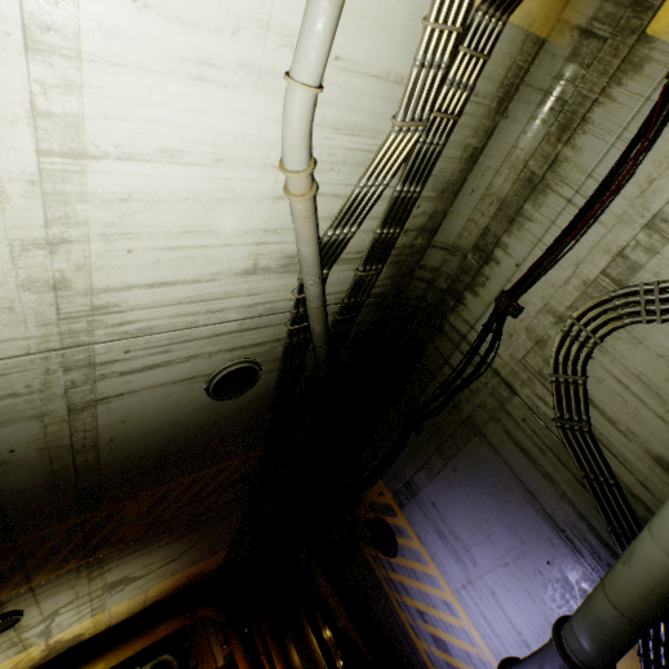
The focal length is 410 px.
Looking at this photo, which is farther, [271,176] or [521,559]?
[521,559]

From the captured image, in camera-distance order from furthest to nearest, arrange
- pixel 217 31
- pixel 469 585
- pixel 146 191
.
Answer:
1. pixel 469 585
2. pixel 146 191
3. pixel 217 31

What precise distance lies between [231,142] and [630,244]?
170 inches

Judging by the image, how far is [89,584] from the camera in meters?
8.91

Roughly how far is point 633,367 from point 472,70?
12.2 feet

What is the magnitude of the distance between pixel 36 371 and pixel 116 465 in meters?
2.54

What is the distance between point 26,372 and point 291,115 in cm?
350

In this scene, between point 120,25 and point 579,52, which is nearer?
point 120,25

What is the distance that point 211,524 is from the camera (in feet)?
33.6

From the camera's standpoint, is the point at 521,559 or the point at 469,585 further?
the point at 469,585

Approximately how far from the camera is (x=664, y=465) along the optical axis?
4682 millimetres

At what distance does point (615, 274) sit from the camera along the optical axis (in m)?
4.66

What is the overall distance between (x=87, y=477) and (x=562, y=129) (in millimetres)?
7713

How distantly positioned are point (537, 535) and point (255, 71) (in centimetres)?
678

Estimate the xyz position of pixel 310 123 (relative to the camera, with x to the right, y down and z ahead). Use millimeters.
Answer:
(-199, -1773, 3346)

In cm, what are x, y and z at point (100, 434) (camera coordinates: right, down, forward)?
(-300, 126, 539)

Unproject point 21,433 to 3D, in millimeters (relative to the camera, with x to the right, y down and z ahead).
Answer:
(-3448, 1070, 4643)

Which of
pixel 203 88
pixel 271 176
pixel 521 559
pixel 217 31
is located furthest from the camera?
pixel 521 559

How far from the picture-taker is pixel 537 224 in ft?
17.2

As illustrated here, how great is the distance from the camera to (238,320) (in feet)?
16.9

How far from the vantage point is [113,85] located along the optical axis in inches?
105

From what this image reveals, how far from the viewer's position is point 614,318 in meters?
4.70

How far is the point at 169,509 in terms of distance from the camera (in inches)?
326
